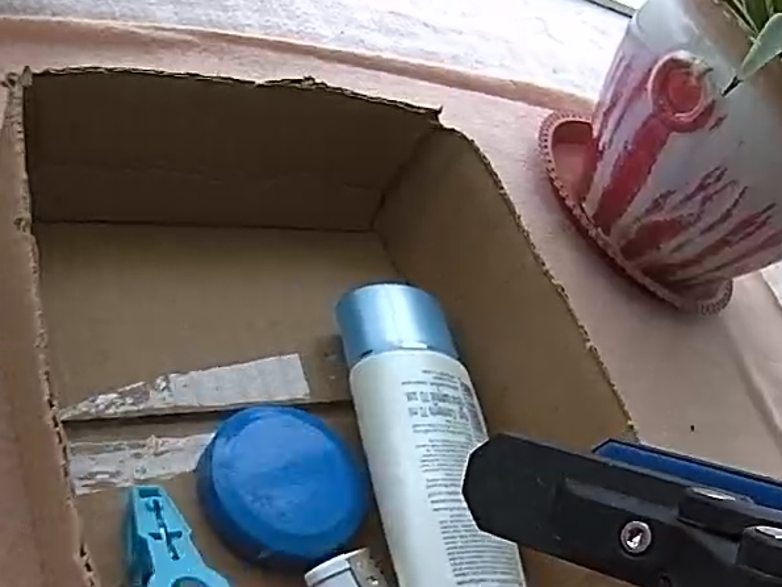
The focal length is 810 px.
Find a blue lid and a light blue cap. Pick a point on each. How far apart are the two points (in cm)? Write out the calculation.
Blue lid: at (283, 478), depth ≈ 23.2 cm
Light blue cap: at (394, 320), depth ≈ 25.9 cm
Offset in the image plane ≈ 5.9 cm
Depth offset = 25.9 − 23.2 = 2.7 cm
Distance = √(offset in the image plane² + depth offset²) = √(5.9² + 2.7²) = 6.5 cm
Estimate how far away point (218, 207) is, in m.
0.285
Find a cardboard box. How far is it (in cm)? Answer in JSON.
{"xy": [26, 340], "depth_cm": 18.0}
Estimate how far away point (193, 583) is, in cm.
19.0
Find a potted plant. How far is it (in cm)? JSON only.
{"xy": [710, 182], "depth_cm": 33.6}
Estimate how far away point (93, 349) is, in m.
0.242
